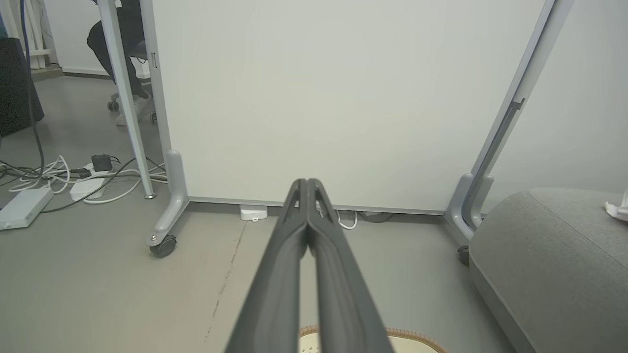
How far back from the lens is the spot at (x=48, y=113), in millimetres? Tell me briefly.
The spot at (x=48, y=113) has a depth from the camera of 1549 millimetres.
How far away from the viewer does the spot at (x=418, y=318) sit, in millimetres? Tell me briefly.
The range from the camera to the spot at (x=418, y=318) is 594 millimetres.
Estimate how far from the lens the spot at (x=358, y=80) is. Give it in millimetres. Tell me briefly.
The z-distance from the camera to the spot at (x=358, y=80) is 648 millimetres.
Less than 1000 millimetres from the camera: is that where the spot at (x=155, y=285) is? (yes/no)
Yes.
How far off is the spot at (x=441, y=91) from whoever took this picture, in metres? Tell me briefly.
Looking through the camera, the spot at (x=441, y=91) is about 0.672 metres away.
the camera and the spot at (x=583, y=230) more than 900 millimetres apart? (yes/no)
No.
